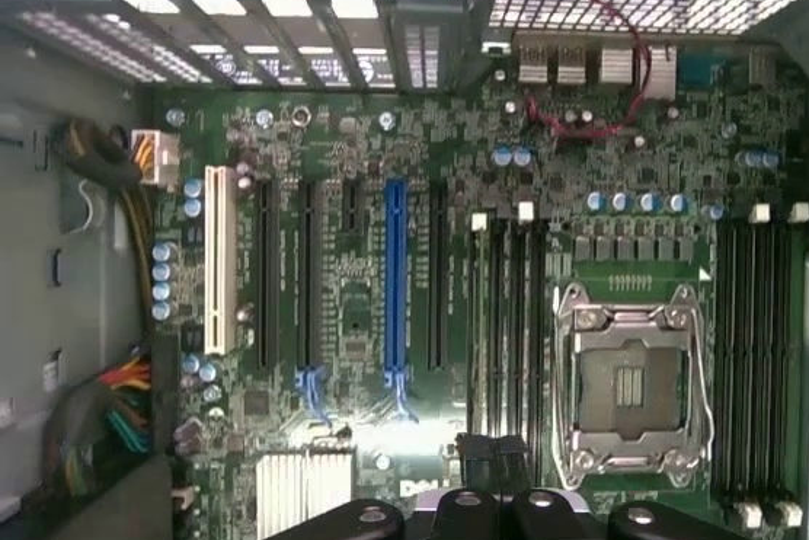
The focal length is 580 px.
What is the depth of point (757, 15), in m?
0.23
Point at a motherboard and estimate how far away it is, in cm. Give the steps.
Location: (393, 274)
Endpoints: (154, 316), (800, 297)
Apparent size = √((800 - 154)² + (316 - 297)²) = 646 px
True size ≈ 31.7 cm
Depth = focal length × true size / apparent size = 580 × 31.7 / 646 = 28.5 cm
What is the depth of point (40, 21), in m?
0.18
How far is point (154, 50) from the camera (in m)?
0.21
